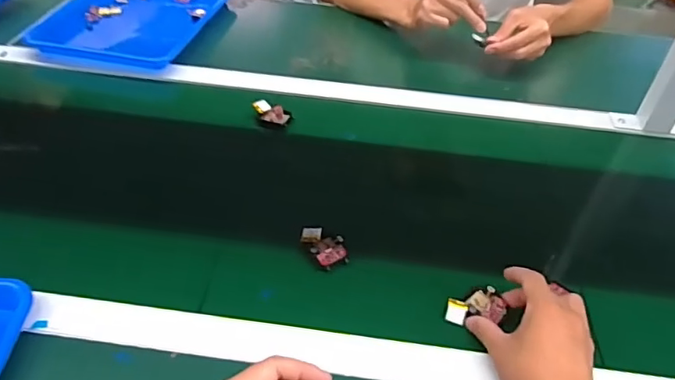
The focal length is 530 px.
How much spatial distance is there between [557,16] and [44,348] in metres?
0.85

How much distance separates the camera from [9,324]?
455mm

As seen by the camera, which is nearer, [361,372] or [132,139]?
[361,372]

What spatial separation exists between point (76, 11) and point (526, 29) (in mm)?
736

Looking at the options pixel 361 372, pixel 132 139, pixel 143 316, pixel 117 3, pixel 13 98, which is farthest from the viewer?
pixel 132 139

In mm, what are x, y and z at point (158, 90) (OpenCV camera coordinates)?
(-463, -258, 1370)

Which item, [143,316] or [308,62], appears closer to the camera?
[143,316]

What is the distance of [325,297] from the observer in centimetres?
54.3

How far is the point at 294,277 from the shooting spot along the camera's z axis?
0.55 meters

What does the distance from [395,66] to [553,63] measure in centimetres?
35.8

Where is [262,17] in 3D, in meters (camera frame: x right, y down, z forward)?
(-0.144, -0.333, 1.021)

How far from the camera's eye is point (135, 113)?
4.682ft

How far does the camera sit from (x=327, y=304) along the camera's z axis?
21.32 inches

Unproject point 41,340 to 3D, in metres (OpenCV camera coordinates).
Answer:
(-0.257, 0.131, 0.459)

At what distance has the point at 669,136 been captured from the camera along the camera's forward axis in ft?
2.47

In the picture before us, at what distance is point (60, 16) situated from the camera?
87.2cm

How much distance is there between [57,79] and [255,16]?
24.11 inches

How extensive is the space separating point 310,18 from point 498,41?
0.39 meters

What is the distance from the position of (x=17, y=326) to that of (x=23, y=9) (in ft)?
2.31

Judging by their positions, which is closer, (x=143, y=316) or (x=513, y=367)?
(x=513, y=367)

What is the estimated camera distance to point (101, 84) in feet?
4.42

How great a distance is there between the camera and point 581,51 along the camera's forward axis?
1072mm

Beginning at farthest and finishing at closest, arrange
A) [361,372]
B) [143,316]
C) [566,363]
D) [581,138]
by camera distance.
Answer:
[581,138] → [143,316] → [361,372] → [566,363]
